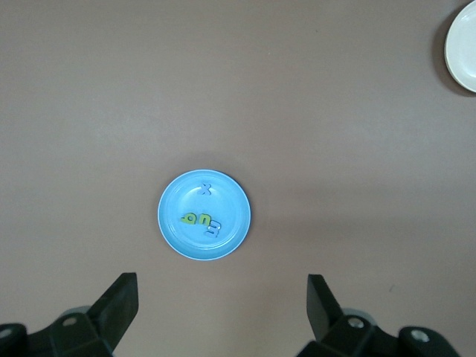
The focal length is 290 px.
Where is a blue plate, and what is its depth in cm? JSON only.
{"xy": [204, 211], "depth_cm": 63.8}
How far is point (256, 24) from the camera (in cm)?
60.8
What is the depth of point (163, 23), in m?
0.604
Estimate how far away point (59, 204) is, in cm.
63.6
